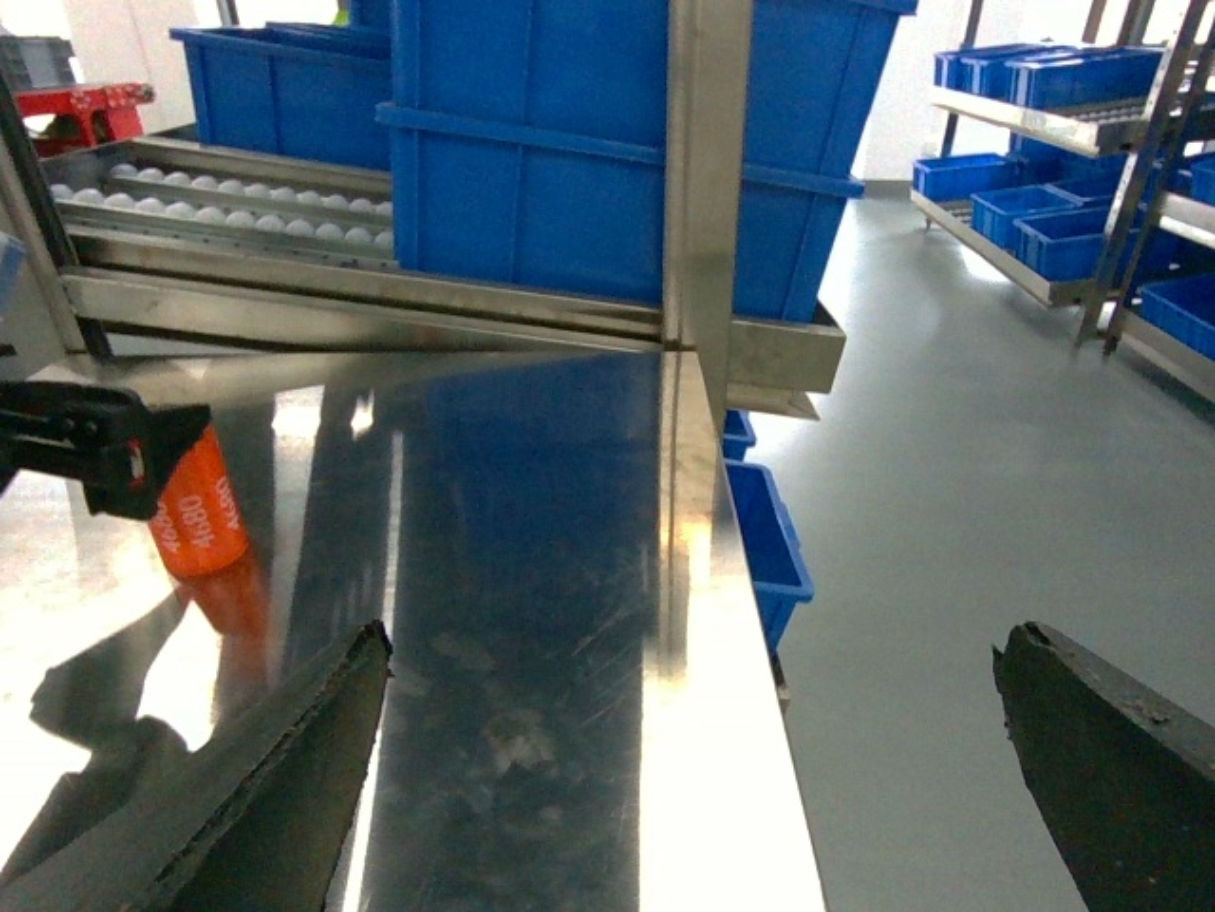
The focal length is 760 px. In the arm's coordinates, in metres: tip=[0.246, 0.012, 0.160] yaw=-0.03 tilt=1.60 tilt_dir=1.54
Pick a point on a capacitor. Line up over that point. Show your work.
Capacitor: at (202, 510)
Where the gripper would land: below the image
Gap right in the image ~ -0.247 m
Gap up in the image ~ 0.277 m
Image right, in the arm's axes = (cos(yaw), sin(yaw)) = (cos(-0.03), sin(-0.03)) = (1.000, -0.030)
Image up, in the arm's axes = (-sin(yaw), cos(yaw)) = (0.030, 1.000)
Move = gap right * image right + gap up * image up = -0.247 * (1.000, -0.030) + 0.277 * (0.030, 1.000) = (-0.239, 0.284) m
Goal = tip + move = (0.246, 0.012) + (-0.239, 0.284) = (0.007, 0.296) m
Distance to move = sqrt((-0.239)**2 + 0.284**2) = 0.371 m
Lined up before the move (within 0.02 m)? 0.371 >= 0.02, so no
